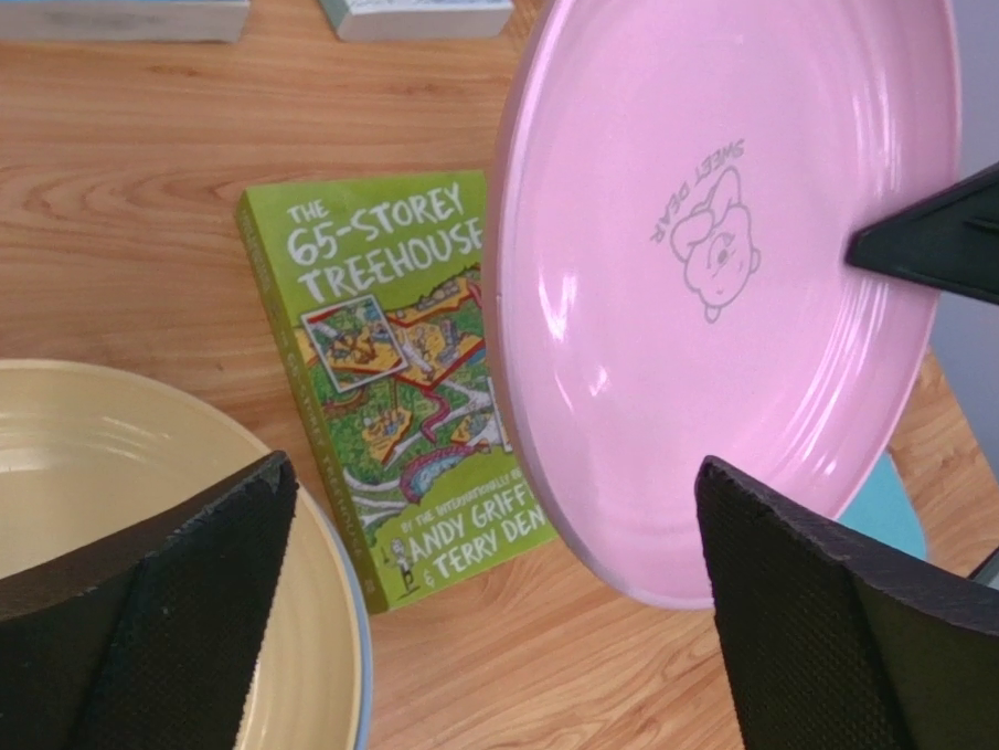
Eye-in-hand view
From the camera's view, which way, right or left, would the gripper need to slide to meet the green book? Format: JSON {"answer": "left"}
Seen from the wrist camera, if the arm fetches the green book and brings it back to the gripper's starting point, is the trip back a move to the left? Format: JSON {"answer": "no"}
